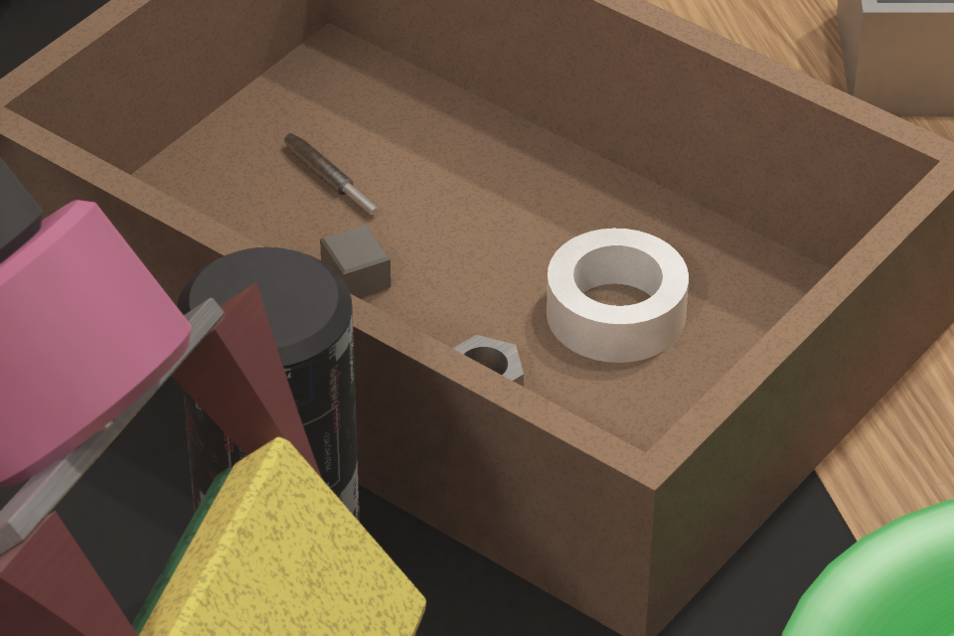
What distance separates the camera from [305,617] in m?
0.759

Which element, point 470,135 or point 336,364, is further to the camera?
point 470,135

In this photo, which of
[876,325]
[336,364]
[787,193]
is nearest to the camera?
[336,364]

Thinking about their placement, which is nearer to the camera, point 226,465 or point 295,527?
point 295,527

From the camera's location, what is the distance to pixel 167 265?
3.396 ft

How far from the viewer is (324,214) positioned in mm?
1133

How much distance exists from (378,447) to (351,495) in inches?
2.45

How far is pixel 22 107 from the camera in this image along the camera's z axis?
3.527 feet

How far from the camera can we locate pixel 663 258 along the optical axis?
1.088m

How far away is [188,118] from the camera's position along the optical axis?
1164 mm

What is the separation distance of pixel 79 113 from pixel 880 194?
29.2cm

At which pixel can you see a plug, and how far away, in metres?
(327, 171), 1.141 metres

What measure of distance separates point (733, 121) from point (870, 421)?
0.124 metres

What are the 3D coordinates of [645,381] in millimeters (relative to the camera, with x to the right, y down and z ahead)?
(60, 22, 1069)

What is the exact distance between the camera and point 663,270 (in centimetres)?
108.3

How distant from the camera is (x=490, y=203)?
3.734 feet

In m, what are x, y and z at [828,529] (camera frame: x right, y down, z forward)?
(0.119, 0.072, 1.024)

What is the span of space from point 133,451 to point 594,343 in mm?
167
